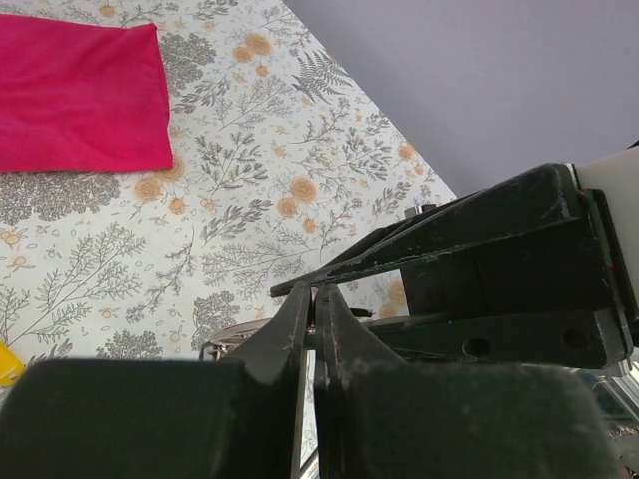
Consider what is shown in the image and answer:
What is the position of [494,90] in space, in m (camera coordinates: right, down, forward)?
(0.273, -0.233, 0.604)

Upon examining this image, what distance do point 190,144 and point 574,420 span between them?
0.533 meters

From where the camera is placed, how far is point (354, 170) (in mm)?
613

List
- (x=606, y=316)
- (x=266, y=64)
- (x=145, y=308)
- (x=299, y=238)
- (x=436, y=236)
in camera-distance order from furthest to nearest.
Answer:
1. (x=266, y=64)
2. (x=299, y=238)
3. (x=145, y=308)
4. (x=436, y=236)
5. (x=606, y=316)

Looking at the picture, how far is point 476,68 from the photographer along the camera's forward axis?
0.602 metres

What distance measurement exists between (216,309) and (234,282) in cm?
3.9

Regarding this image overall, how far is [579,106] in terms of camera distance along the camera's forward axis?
1.794 ft

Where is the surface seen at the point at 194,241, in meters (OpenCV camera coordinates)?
(-0.149, 0.003, 0.463)

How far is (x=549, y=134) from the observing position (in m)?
0.593

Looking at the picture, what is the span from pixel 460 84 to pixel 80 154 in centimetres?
55.7

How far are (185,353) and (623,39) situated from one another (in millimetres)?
643

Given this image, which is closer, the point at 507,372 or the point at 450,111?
the point at 507,372

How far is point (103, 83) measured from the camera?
0.472 metres

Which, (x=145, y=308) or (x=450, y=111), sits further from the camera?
(x=450, y=111)

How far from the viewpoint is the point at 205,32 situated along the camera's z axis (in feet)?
1.943

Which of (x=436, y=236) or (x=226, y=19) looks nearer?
(x=436, y=236)

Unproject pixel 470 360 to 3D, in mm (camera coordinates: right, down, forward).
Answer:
(58, 46, 147)

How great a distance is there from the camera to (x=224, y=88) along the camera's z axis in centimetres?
56.6

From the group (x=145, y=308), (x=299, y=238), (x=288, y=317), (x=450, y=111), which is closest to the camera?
(x=288, y=317)

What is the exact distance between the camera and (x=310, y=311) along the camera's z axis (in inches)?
4.87

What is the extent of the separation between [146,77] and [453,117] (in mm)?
484

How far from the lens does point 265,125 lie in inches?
22.54
